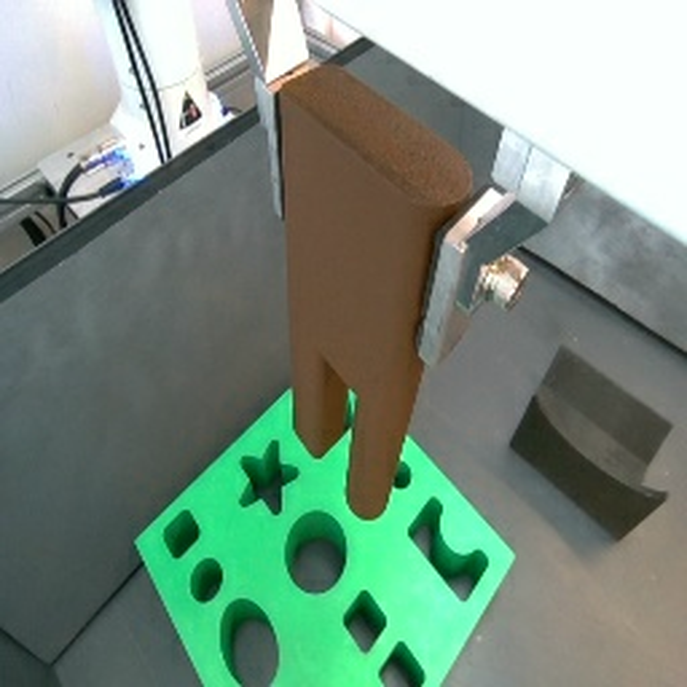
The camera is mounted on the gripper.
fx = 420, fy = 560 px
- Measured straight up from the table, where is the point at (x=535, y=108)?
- 14.6 in
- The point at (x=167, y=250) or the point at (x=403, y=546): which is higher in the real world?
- the point at (x=167, y=250)
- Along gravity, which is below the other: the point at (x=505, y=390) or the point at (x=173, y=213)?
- the point at (x=505, y=390)
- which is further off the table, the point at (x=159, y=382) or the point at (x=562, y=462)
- the point at (x=159, y=382)
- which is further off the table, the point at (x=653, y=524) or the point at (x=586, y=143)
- the point at (x=586, y=143)
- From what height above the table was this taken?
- 16.0 in
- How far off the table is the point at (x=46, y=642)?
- 0.6 in
